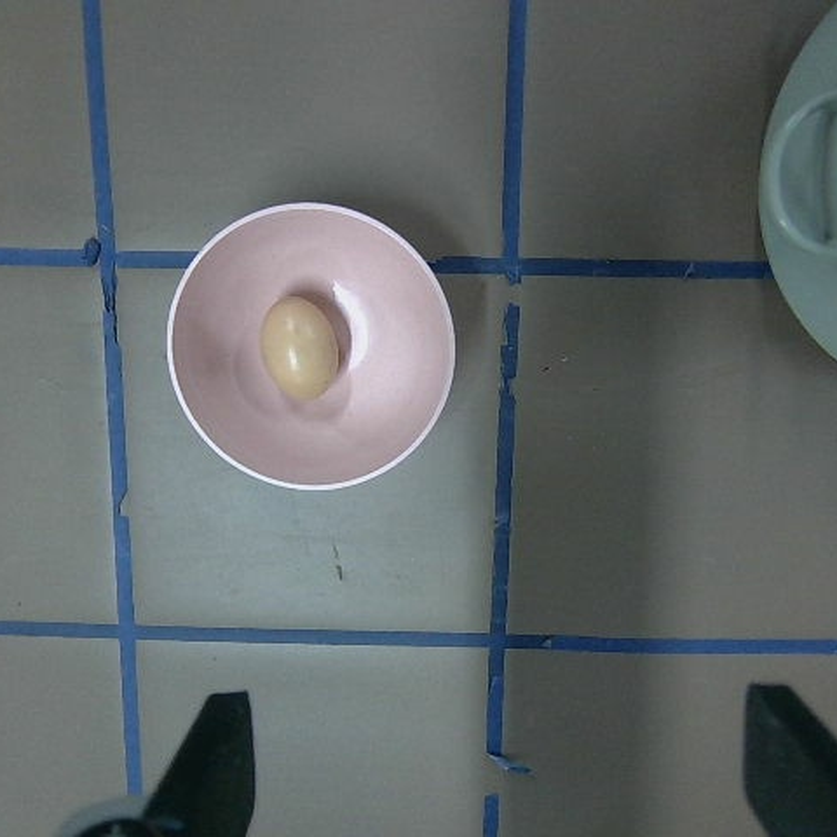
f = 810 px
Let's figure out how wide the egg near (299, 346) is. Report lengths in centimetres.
4 centimetres.
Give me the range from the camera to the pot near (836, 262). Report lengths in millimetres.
369 millimetres.
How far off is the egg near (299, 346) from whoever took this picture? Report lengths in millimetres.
442 millimetres.
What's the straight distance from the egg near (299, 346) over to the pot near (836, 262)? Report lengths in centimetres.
27 centimetres.
